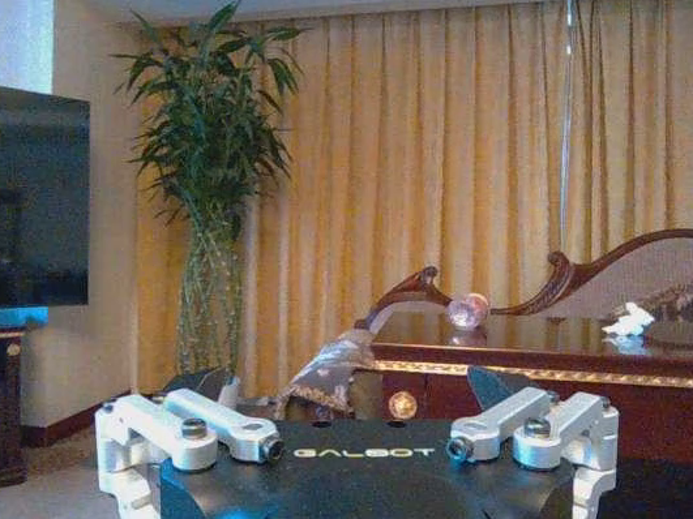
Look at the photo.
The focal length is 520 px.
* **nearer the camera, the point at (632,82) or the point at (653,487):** The point at (653,487)
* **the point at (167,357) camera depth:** 9.9 feet
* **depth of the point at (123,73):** 9.7 feet
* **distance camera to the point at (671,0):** 9.0 feet
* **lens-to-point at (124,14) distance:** 9.1 feet
